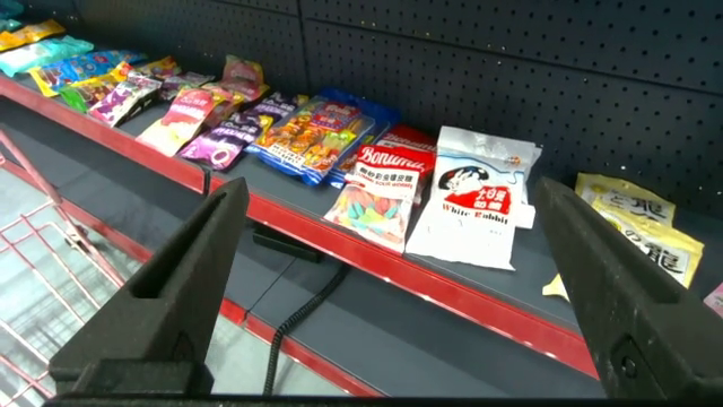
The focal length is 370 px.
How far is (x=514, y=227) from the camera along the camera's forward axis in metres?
0.500

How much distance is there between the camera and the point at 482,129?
657 millimetres

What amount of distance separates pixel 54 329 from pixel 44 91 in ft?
2.119

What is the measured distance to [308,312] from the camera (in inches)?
34.94

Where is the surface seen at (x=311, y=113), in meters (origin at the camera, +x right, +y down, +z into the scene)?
(-0.096, -0.169, 0.694)

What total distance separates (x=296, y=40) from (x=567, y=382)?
887mm

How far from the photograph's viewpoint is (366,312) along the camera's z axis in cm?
88.0

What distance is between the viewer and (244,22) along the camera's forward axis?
77.4cm

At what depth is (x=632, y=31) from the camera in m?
0.474

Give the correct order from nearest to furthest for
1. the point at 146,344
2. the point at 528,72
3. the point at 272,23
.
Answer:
1. the point at 146,344
2. the point at 528,72
3. the point at 272,23

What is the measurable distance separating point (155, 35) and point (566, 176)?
3.313ft

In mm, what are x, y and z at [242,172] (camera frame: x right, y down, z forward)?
(-202, -53, 624)

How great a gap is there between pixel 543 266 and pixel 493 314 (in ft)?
0.309

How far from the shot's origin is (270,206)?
585mm

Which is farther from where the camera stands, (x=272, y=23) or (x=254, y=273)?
(x=254, y=273)

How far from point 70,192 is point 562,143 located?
4.640ft

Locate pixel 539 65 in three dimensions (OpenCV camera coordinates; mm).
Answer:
(260, -205, 548)

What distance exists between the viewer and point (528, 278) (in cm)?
47.4

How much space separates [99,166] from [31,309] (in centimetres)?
48.2

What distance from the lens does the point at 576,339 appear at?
1.422 ft

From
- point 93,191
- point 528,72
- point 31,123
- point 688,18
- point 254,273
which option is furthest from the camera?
point 31,123

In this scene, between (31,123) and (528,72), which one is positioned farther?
(31,123)

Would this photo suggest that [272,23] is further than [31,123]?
No
